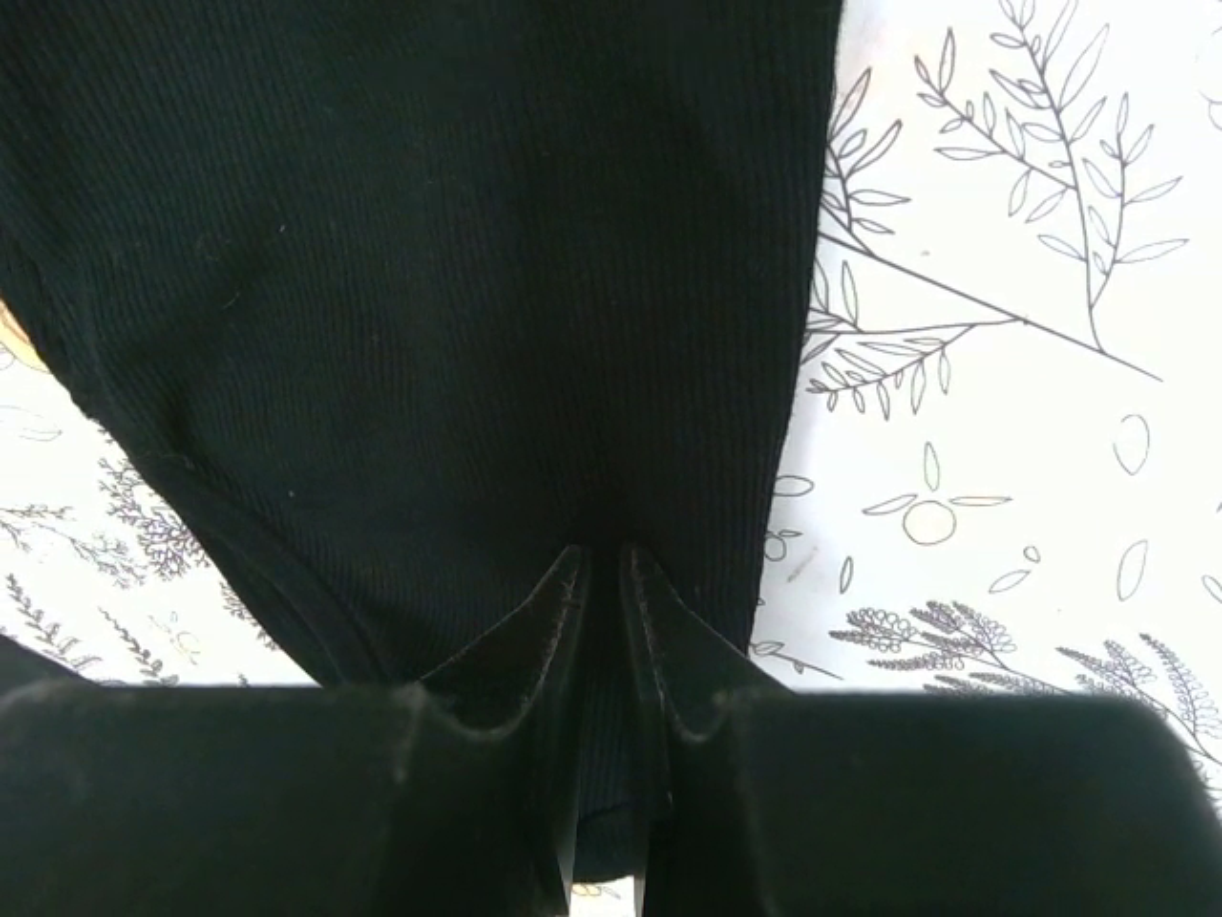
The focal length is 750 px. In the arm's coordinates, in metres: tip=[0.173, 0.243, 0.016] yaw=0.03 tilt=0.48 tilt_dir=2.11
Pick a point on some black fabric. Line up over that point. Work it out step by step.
Black fabric: pixel (422, 287)
Spot straight below the gripper: (604, 563)
Gap right in the picture ≈ -0.031 m
Gap up in the picture ≈ 0.053 m
Picture right, in the arm's axes = (cos(yaw), sin(yaw)) = (cos(0.03), sin(0.03)) = (1.000, 0.030)
Picture up, in the arm's axes = (-sin(yaw), cos(yaw)) = (-0.030, 1.000)
Move = gap right × picture right + gap up × picture up = -0.031 × (1.000, 0.030) + 0.053 × (-0.030, 1.000) = (-0.033, 0.052) m
Goal = tip + move = (0.173, 0.243) + (-0.033, 0.052) = (0.140, 0.295) m
Length of the move = √((-0.033)² + 0.052²) = 0.062 m
Lined up before the move (within 0.02 m)? 0.062 ≥ 0.02, so no
